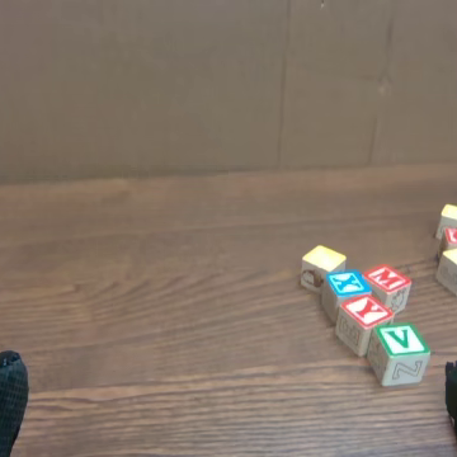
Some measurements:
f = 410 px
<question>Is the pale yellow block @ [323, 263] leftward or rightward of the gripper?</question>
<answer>right</answer>
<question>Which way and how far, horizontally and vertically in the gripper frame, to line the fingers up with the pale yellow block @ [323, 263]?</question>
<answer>right by 77 mm / down by 115 mm</answer>
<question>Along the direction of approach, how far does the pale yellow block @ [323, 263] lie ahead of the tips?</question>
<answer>245 mm</answer>
